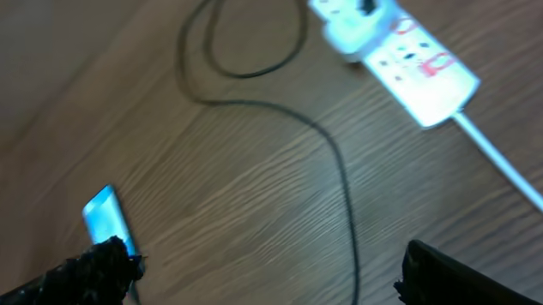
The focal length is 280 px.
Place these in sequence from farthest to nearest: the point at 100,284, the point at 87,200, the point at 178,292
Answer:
the point at 87,200, the point at 178,292, the point at 100,284

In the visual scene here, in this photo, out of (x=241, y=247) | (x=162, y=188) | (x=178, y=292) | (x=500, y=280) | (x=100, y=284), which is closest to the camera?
(x=100, y=284)

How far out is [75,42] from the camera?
0.492 m

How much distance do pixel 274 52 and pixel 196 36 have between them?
14.2 centimetres

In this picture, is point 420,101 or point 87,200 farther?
point 87,200

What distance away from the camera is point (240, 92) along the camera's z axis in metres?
0.388

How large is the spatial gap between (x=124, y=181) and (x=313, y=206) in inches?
12.52

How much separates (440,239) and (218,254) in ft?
0.861

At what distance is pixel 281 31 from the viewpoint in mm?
374

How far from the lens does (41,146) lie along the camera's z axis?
56.1cm

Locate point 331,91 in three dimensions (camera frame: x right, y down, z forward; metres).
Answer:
(0.073, -0.074, 0.337)

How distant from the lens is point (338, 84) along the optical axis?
335 millimetres

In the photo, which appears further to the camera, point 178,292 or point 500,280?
point 178,292

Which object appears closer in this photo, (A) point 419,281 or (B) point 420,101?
(A) point 419,281

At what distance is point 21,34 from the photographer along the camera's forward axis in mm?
442

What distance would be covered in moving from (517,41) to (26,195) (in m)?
0.821

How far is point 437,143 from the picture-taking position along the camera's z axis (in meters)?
0.287

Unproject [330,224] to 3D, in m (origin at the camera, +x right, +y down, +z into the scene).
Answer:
(0.068, 0.082, 0.320)

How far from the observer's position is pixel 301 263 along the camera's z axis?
1.074 feet

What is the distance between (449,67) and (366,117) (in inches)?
3.62

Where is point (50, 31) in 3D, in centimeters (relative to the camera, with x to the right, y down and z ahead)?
(-37.0, -20.3, 45.8)

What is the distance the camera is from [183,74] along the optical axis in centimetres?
43.3

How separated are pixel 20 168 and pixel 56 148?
12.3cm
